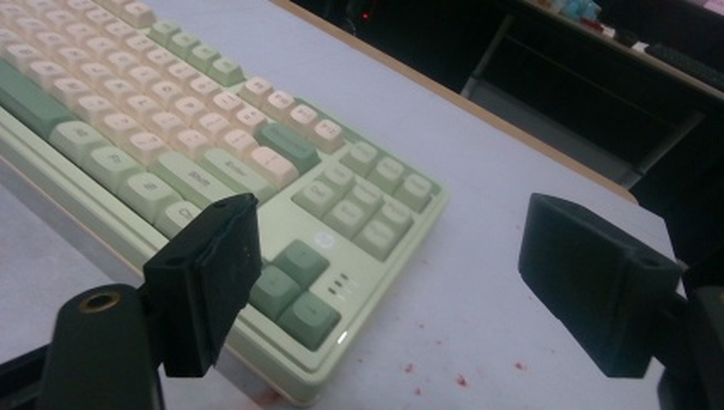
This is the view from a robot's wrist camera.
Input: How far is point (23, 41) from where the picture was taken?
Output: 208 mm
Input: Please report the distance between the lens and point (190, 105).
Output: 213 mm
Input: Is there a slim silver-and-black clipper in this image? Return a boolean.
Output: false
